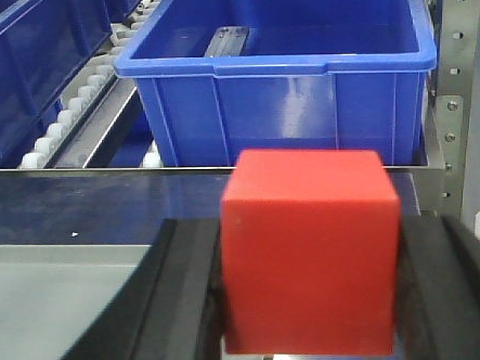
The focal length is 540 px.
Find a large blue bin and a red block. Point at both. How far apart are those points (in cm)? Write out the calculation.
Large blue bin: pixel (333, 66), depth ≈ 56.0 cm
Red block: pixel (311, 216), depth ≈ 9.4 cm
Gap in the image plane ≈ 6.8 cm
Depth gap = 56.0 − 9.4 = 46.6 cm
Distance = √(gap in the image plane² + depth gap²) = √(6.8² + 46.6²) = 47.1 cm
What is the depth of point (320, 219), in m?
0.095
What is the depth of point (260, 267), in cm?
9.9
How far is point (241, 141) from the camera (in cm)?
64.0
